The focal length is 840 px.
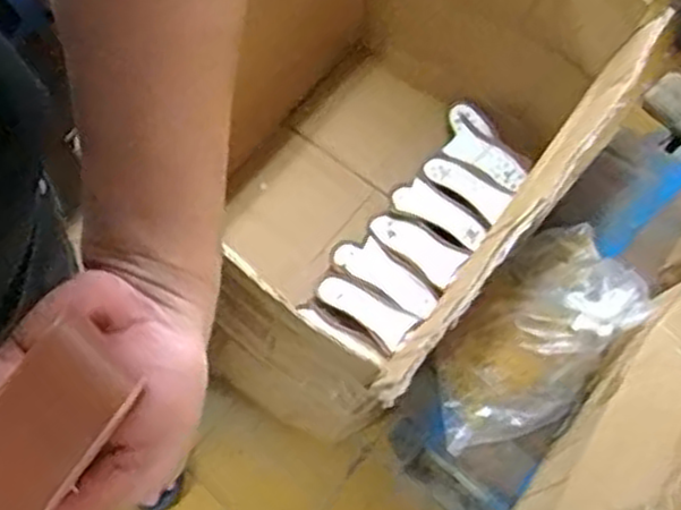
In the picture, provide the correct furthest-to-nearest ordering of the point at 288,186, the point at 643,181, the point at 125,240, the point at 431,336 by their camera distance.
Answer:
1. the point at 288,186
2. the point at 643,181
3. the point at 431,336
4. the point at 125,240

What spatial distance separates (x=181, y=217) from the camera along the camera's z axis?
1.330 feet

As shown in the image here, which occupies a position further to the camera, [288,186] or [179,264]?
[288,186]

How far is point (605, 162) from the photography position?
1248 mm

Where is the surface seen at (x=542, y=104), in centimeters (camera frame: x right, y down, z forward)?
(31.0, -23.6, 133.8)

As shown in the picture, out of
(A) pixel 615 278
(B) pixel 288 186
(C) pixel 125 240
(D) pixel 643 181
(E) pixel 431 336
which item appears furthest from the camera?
(B) pixel 288 186

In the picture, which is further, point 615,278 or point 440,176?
point 440,176

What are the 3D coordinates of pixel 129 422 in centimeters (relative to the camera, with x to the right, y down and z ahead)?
(-9.5, 7.5, 37.6)

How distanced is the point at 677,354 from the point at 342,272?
2.185 feet

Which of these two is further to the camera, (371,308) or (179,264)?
(371,308)

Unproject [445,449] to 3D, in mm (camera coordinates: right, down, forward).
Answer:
(123, 232, 1047)

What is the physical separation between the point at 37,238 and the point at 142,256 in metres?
0.10

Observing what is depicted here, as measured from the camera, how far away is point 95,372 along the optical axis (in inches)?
13.75

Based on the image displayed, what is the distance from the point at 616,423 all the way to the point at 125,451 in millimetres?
546

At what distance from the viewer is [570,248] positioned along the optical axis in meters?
1.13

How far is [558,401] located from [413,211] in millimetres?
471

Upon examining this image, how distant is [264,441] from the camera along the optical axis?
1.32m

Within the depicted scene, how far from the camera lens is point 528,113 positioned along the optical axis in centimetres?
138.4

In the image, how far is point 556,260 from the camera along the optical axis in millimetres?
1113

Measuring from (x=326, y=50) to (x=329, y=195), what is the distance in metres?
0.25

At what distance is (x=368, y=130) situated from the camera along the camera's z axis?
1.48 meters

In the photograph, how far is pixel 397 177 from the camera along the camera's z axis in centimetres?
143.8

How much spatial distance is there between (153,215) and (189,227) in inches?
0.73
